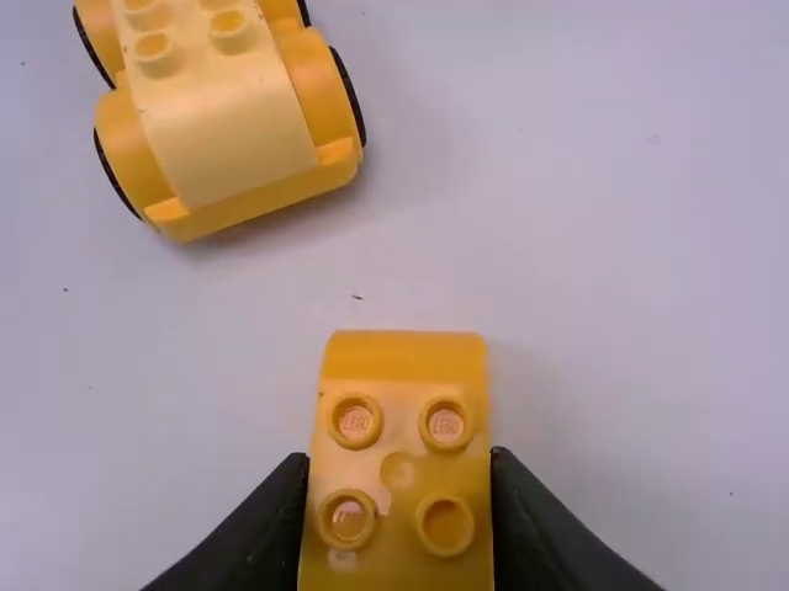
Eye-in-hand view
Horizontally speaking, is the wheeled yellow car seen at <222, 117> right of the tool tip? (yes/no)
No.
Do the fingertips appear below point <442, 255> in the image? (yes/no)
Yes.
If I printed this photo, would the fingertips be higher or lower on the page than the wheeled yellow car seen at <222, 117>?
Lower.
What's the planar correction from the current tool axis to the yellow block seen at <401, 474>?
Right by 0.0 inches; up by 0.5 inches.
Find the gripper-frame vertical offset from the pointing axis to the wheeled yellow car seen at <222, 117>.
Up by 2.5 inches.
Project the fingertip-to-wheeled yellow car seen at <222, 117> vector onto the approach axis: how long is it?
1.5 inches.
